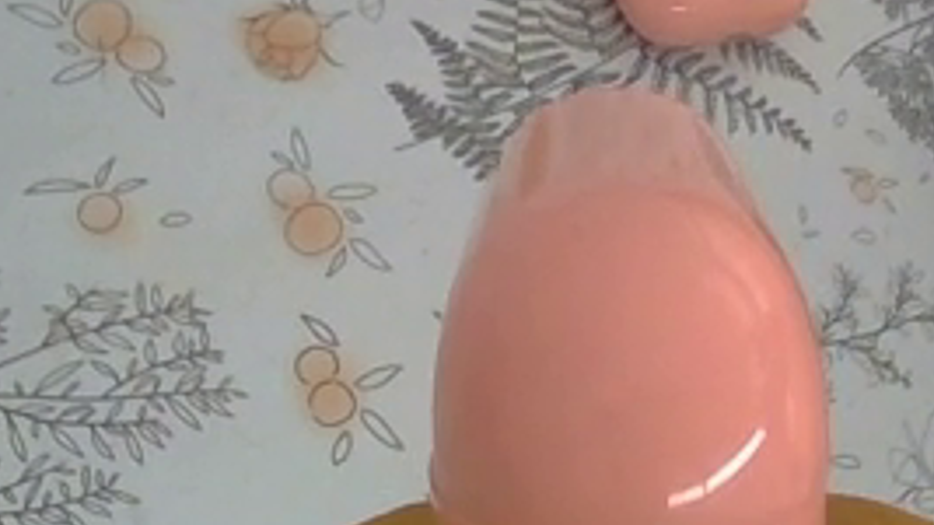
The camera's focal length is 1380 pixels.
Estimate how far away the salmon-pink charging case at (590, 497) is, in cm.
7.1
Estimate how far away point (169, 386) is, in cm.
25.9
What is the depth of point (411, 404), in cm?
28.1
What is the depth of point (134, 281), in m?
0.265
